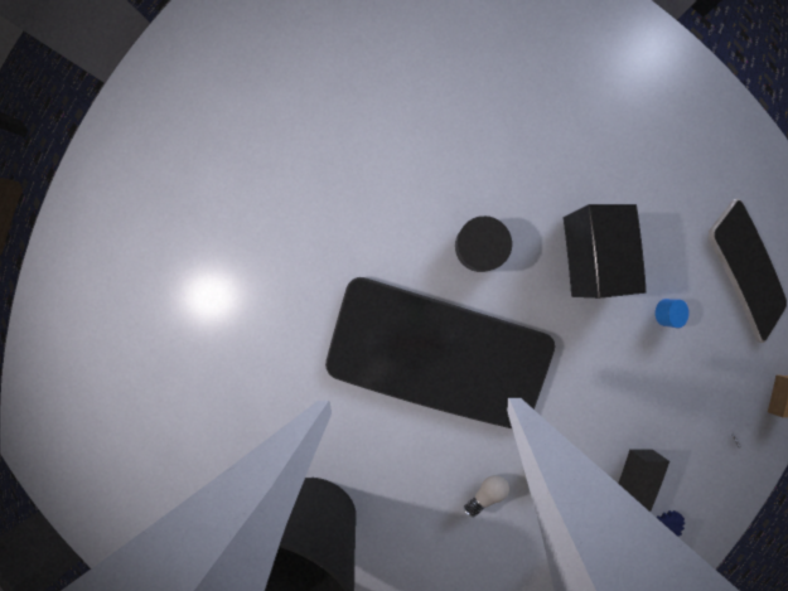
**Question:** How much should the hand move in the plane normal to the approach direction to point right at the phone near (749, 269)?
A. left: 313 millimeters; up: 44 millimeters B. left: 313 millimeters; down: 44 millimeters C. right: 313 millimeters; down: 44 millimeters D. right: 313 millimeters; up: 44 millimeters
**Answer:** D. right: 313 millimeters; up: 44 millimeters

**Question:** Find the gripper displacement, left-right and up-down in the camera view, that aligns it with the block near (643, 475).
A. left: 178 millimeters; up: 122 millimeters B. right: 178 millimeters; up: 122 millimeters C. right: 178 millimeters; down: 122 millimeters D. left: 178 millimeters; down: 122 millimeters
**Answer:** C. right: 178 millimeters; down: 122 millimeters

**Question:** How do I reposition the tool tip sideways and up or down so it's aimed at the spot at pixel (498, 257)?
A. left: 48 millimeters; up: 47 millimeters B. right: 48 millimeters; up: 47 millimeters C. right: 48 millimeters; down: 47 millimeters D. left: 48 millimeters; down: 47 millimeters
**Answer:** B. right: 48 millimeters; up: 47 millimeters

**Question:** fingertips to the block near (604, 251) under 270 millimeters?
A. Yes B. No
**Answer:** A. Yes

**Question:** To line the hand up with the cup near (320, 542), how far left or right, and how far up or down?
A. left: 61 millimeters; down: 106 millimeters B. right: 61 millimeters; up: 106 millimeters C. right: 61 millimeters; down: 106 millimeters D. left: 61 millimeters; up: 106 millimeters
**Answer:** A. left: 61 millimeters; down: 106 millimeters

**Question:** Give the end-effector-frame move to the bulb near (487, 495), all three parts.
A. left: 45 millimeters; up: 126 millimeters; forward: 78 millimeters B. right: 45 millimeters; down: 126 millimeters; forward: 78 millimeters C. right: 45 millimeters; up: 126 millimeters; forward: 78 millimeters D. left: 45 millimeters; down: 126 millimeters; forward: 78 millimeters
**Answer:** B. right: 45 millimeters; down: 126 millimeters; forward: 78 millimeters

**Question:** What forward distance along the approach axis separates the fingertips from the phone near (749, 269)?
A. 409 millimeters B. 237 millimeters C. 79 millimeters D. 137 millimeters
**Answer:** D. 137 millimeters

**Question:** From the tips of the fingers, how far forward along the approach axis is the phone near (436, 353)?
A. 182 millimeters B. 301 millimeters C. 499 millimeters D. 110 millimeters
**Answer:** D. 110 millimeters

